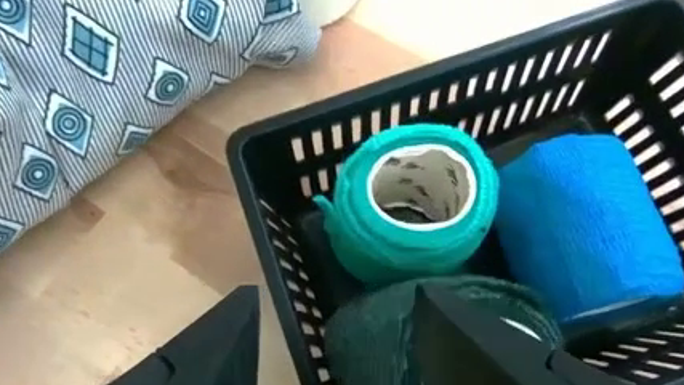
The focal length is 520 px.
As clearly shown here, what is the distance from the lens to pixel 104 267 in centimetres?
20.1

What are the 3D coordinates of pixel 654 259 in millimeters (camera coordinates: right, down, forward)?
(93, 20, 163)

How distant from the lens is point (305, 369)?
13.9 centimetres

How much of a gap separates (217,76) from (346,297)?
0.100 metres

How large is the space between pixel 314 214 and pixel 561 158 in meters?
0.090

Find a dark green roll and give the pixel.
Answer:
(406, 364)

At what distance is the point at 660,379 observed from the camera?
0.491 feet

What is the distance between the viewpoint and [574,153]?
0.573 feet

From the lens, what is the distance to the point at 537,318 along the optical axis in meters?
0.141

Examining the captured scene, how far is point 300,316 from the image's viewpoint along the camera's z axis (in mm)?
151

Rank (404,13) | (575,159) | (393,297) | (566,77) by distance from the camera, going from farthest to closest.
(404,13) > (566,77) > (575,159) > (393,297)

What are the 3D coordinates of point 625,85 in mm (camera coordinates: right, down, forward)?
(102, -38, 200)

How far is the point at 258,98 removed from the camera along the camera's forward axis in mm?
228

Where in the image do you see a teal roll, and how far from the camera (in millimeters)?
(418,194), 173 millimeters

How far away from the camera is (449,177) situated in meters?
0.166

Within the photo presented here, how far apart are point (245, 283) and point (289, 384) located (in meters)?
0.042

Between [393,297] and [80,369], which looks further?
[80,369]

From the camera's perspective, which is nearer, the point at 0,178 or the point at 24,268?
the point at 0,178

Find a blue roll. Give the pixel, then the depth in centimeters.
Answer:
[585,223], 16.4 centimeters

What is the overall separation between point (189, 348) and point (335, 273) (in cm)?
13.0
